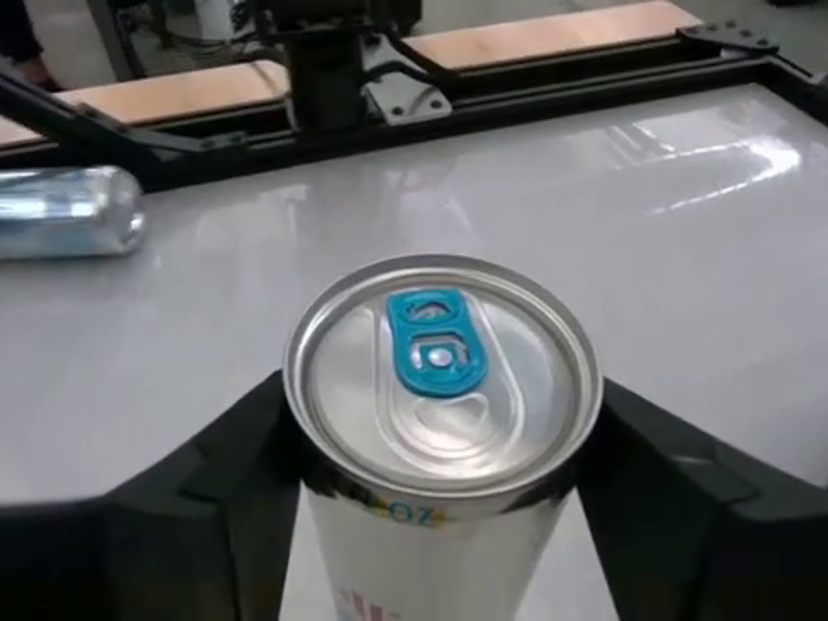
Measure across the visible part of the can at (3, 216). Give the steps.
Real size ~ 5.0 cm
Edges: (1, 170), (5, 257)
Size in pixels = sqrt((5 - 1)**2 + (257 - 170)**2) = 87 px
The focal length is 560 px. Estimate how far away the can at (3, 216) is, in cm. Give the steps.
Distance from the camera = focal length * real size / size in pixels = 560 * 5.0 / 87 = 32.2 cm
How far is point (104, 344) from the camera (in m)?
0.305
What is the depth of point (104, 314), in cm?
32.0
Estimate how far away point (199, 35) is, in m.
2.394
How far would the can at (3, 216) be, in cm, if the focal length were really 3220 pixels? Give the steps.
Distance from the camera = focal length * real size / size in pixels = 3220 * 5.0 / 87 = 185.1 cm
